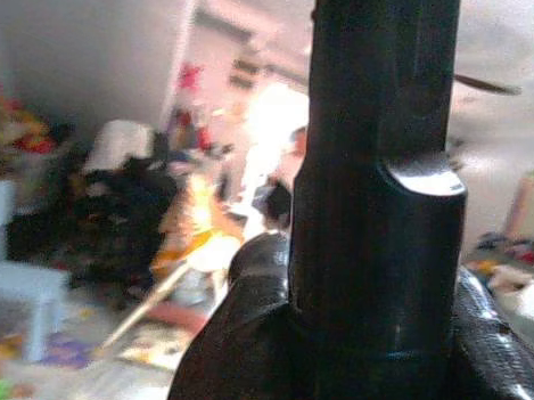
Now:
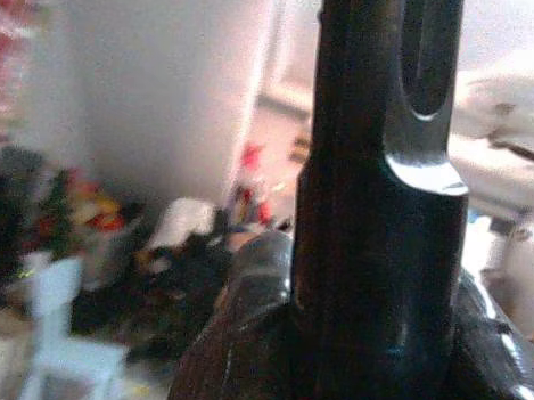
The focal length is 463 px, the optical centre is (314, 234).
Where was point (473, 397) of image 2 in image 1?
on the gripper
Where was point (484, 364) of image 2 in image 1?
on the gripper
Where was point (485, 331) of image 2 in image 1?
on the gripper
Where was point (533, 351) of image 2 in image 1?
on the gripper
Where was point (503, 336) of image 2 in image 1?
on the gripper
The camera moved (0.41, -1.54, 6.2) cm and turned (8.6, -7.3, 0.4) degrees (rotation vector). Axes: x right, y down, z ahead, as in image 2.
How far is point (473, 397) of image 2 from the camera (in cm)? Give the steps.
Same point in image 1: it moves with the camera, so can't triangulate
Estimated depth ≈ 5.9 cm
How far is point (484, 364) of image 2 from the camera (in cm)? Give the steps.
Same point in image 1: it moves with the camera, so can't triangulate
Estimated depth ≈ 6.0 cm
